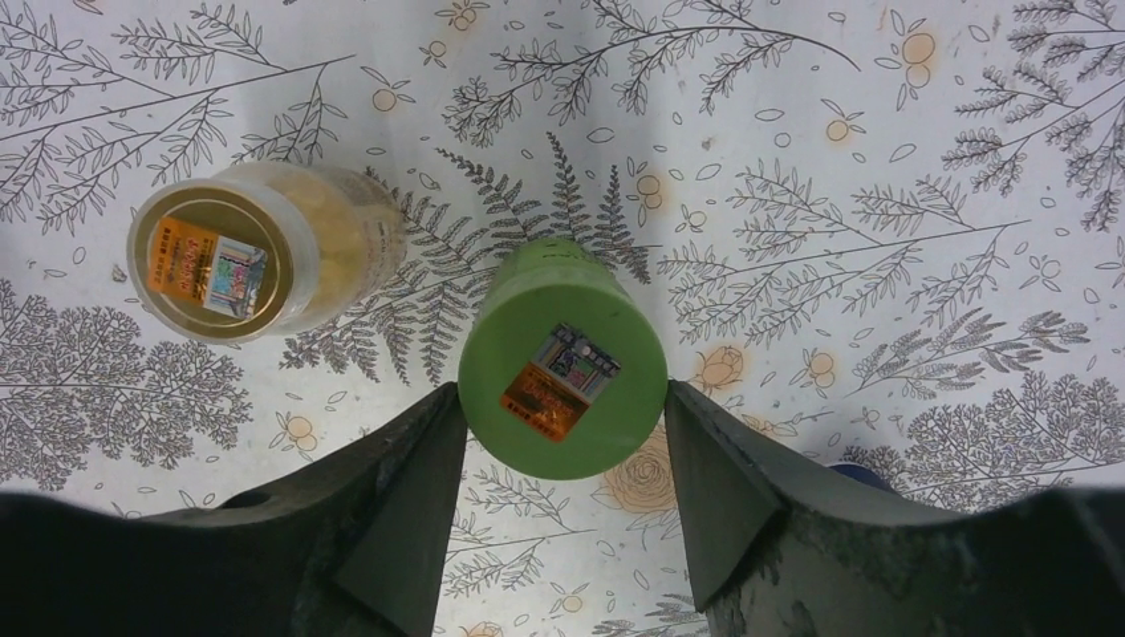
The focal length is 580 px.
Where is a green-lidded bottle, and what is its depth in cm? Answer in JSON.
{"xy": [564, 368], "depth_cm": 13.3}
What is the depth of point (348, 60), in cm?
21.2
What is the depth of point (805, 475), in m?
0.086
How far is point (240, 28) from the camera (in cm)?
20.7
